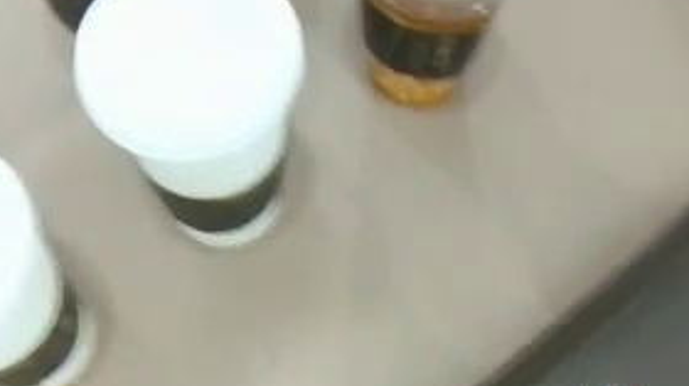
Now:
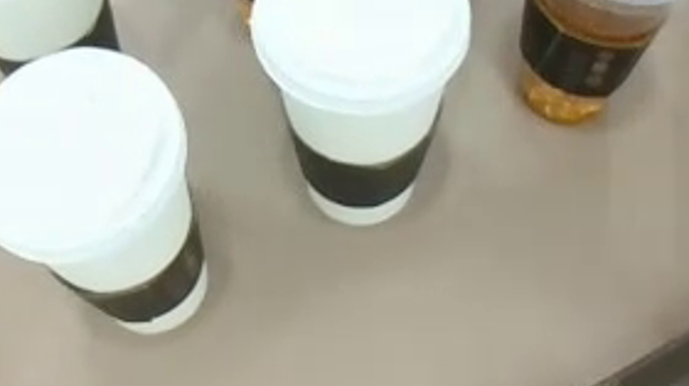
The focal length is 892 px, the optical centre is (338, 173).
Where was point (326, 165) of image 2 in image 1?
[186, 203]
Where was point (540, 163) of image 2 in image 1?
[402, 150]
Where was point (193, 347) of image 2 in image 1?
out of view
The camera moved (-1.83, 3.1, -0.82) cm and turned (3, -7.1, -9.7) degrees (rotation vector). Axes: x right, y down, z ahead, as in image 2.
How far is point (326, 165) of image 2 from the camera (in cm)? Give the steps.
Match in image 1: (186, 203)
Lens distortion: small
Corrected for the turn = (186, 203) rotated by (-3, 7.1, 9.7) degrees = (290, 232)
Disparity in y = 232 - 165 = 67 px
Pixels from centre = 232 - 173 = 59 px
Depth = (focal length * move down - pixels from centre * move ahead) / disparity = (892 * 3.1 - 59 * (-0.82)) / 67 = (2765.2 - (-48.38)) / 67 = 2813.58 / 67 = 42.0 cm
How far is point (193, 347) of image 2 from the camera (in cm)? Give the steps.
Match in image 1: out of view, so can't triangulate
Depth ~ 46.2 cm
